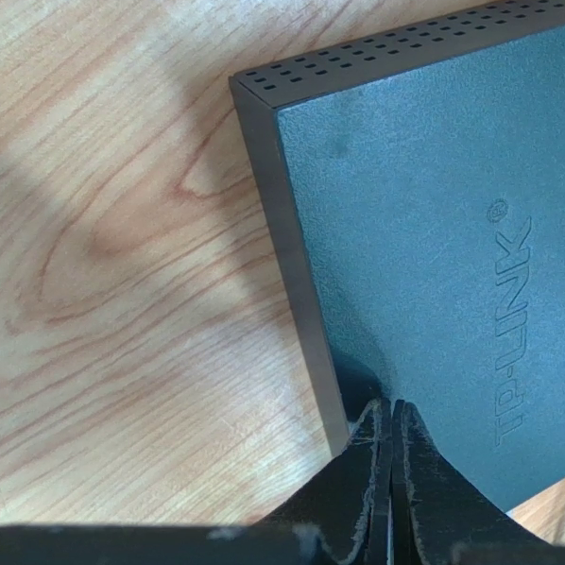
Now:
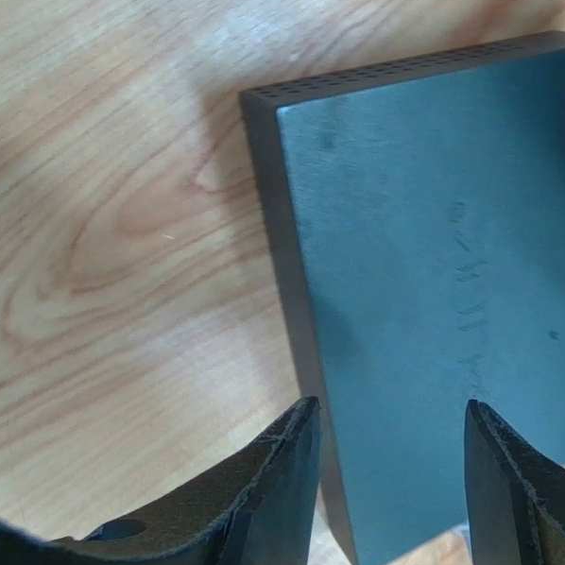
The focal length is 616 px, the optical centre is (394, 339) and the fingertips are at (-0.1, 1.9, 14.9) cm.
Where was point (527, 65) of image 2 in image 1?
out of view
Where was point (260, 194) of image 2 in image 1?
[261, 194]
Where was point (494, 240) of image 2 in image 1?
[538, 237]
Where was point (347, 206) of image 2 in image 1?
[364, 219]
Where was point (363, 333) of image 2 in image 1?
[385, 351]
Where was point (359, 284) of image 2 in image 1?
[380, 301]
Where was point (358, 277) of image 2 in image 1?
[379, 294]
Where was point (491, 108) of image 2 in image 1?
[540, 87]
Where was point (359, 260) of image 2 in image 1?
[380, 276]
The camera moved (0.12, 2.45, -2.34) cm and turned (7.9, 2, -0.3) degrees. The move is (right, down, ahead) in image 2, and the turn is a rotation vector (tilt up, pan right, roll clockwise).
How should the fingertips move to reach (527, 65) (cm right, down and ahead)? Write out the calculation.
In image 1: out of view, so can't triangulate
Depth ≈ 15.4 cm
Right of the camera = (x - centre x) · depth / focal length = (527 - 394) · 15.4 / 616 = 3.3 cm
Down from the camera = (y - centre y) · depth / focal length = (65 - 339) · 15.4 / 616 = -6.9 cm
From the fingertips = (right, down, depth) - fingertips = (3.3, -6.9, 15.4) - (-0.1, 1.9, 14.9) = (3.4, -8.8, 0.5) cm
Between the fingers? no
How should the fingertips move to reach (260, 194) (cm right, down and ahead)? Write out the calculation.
In image 1: (261, 194)
Lens distortion: small
Corrected for the turn = (261, 194) rotated by (-7.9, -2, 0.3) degrees = (242, 280)
Parallax in y = 280 - 194 = 86 px
Pixels from centre = 280 - 339 = -59 px
Depth = (focal length · move down - pixels from centre · move ahead) / parallax = (616 · 2.45 - (-59) · (-2.34)) / 86 = (1509.2 - 138.06) / 86 = 1371.14 / 86 = 15.9 cm
Right of the camera = (x - centre x) · depth / focal length = (260 - 394) · 15.9 / 616 = -3.5 cm
Down from the camera = (y - centre y) · depth / focal length = (194 - 339) · 15.9 / 616 = -3.7 cm
From the fingertips = (right, down, depth) - fingertips = (-3.5, -3.7, 15.9) - (-0.1, 1.9, 14.9) = (-3.4, -5.6, 1.0) cm
Between the fingers? no
